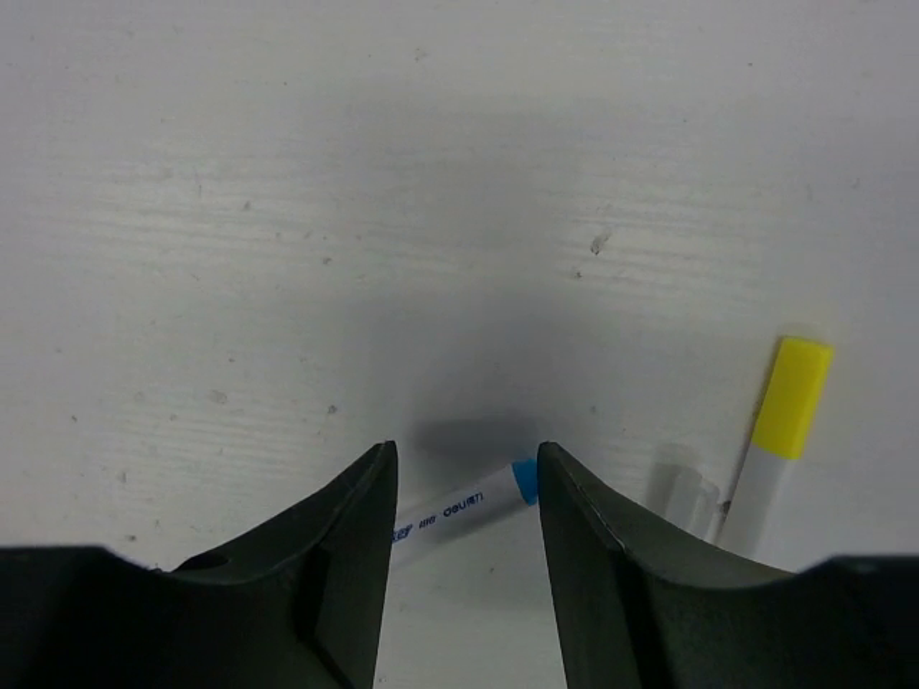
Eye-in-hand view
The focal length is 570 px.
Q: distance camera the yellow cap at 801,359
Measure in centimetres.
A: 14.4cm
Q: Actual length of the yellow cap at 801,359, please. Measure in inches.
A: 1.2in
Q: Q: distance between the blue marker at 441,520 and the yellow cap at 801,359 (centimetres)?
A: 10.7cm
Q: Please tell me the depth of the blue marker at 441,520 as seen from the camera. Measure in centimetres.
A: 16.5cm
